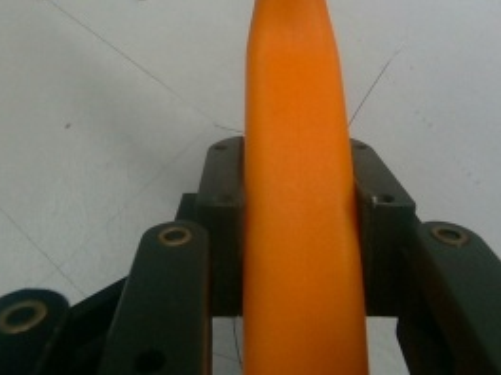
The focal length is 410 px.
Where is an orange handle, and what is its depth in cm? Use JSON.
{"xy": [302, 302], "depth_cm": 7.3}
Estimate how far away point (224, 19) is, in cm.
23.6
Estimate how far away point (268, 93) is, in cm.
9.6
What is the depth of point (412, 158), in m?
0.197
